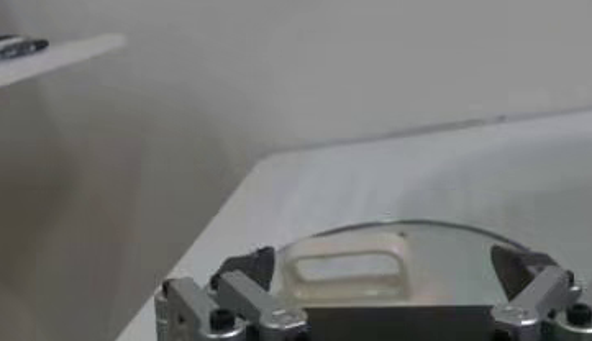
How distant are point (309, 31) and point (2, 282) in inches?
27.62

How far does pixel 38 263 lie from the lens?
3.151ft

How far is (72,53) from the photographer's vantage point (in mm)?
578

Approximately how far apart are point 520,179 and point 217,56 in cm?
43.2

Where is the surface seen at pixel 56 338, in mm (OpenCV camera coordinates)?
(-417, 292, 1020)

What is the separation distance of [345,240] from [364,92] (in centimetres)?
39.5

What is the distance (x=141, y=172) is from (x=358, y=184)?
385 mm

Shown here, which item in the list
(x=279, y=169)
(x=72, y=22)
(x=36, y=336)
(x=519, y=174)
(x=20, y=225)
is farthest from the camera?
(x=36, y=336)

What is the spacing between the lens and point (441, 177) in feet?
1.859

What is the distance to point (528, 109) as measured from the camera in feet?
2.192

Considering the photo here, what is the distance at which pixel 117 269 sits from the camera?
927 mm

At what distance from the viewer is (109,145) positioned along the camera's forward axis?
0.839 meters

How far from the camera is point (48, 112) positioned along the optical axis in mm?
840

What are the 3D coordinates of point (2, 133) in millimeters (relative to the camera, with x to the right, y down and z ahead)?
(-448, -59, 876)

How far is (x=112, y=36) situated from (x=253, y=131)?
222 millimetres

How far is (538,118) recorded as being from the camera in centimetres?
65.7

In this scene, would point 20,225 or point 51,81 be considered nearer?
point 51,81

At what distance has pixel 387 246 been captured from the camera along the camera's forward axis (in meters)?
0.333

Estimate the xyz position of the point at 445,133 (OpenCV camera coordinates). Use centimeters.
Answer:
(19.5, -4.8, 68.5)

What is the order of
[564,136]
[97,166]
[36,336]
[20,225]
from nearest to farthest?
[564,136] < [97,166] < [20,225] < [36,336]

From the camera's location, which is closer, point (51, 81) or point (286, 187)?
point (286, 187)

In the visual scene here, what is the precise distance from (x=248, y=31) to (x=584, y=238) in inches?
19.26

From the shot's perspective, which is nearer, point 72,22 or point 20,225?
point 72,22
